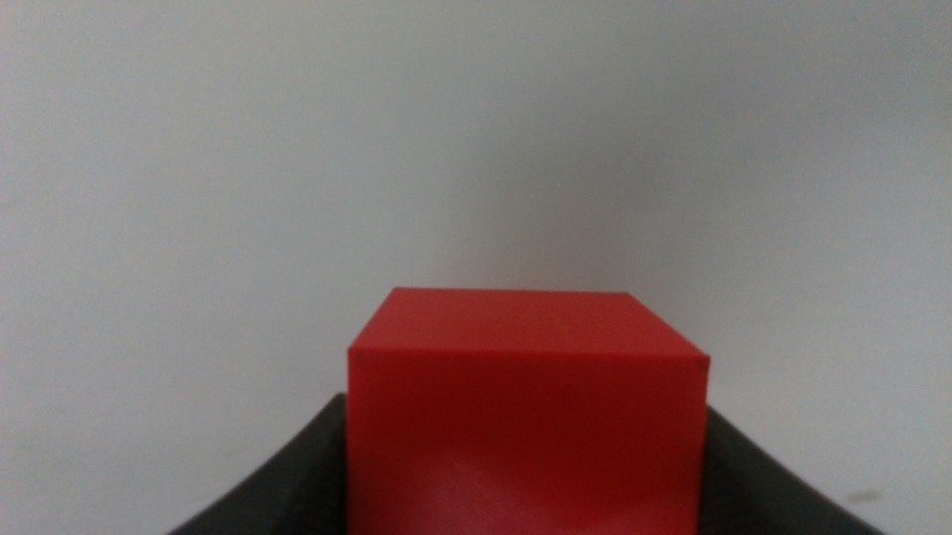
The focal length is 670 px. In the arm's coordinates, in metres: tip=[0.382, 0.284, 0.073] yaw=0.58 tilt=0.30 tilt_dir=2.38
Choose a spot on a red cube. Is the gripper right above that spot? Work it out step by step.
Red cube: pixel (527, 407)
Spot straight below the gripper: (513, 445)
Error right in the image ~ 0.003 m
Error up in the image ~ 0.011 m
Image right, in the arm's axes = (cos(yaw), sin(yaw)) = (cos(0.58), sin(0.58)) = (0.836, 0.548)
Image up, in the arm's axes = (-sin(yaw), cos(yaw)) = (-0.548, 0.836)
Move = error right * image right + error up * image up = 0.003 * (0.836, 0.548) + 0.011 * (-0.548, 0.836) = (-0.004, 0.011) m
Target = tip + move = (0.382, 0.284) + (-0.004, 0.011) = (0.378, 0.295) m
Distance to move = sqrt((-0.004)**2 + 0.011**2) = 0.012 m
Lined up (within 0.02 m)? 0.012 < 0.02, so yes
